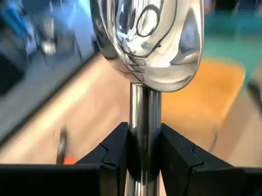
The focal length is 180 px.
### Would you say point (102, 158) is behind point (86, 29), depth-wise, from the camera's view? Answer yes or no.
no

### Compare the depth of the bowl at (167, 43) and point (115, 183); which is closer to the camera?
point (115, 183)

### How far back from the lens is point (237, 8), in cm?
~46.2 cm

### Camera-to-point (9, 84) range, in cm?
~258.5 cm

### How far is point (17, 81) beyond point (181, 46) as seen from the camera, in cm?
~254.1 cm

